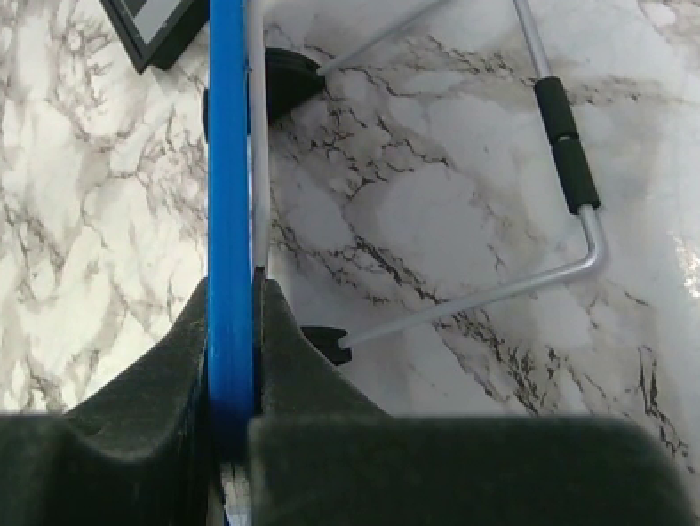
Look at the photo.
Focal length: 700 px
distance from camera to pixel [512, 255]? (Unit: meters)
0.268
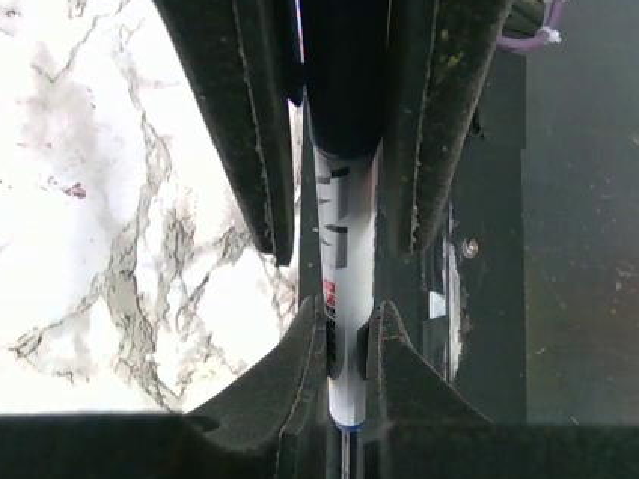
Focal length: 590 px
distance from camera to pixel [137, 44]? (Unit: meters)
0.292
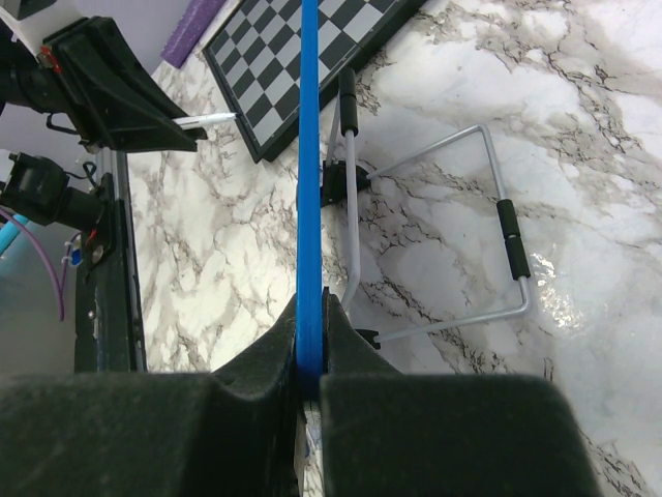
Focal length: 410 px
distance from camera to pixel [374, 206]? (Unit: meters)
0.347
